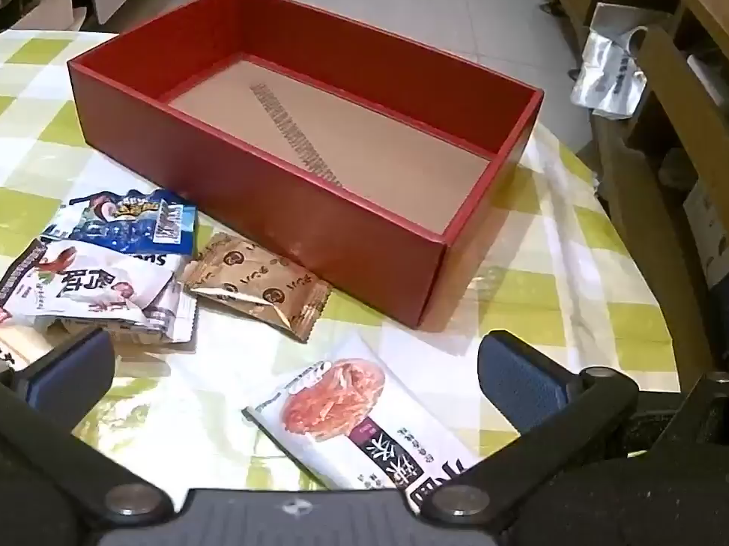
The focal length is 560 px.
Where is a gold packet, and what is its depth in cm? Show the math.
Location: (234, 273)
Edge pixels: (196, 256), (321, 312)
Size in pixels = √((321 - 196)² + (312 - 256)²) = 137 px
Physical size ≈ 7.8 cm
Depth = focal length · physical size / size in pixels = 560 · 7.8 / 137 = 31.9 cm
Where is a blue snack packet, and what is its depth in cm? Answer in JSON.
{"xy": [134, 222], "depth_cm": 32.5}
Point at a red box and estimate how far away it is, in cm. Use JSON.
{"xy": [288, 118], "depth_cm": 43.2}
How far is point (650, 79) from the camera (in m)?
0.56
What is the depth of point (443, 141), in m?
0.42
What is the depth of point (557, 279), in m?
0.33
